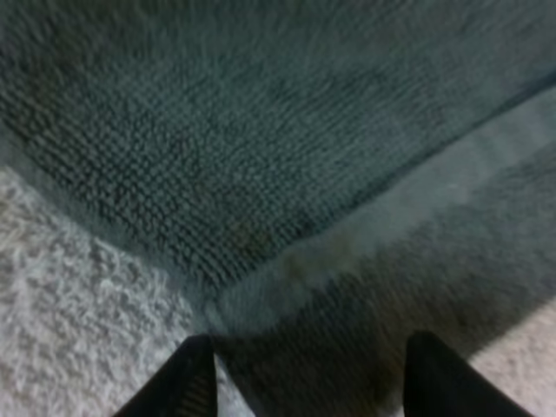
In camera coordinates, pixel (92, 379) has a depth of 0.111 m.
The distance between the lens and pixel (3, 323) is 0.104 m.
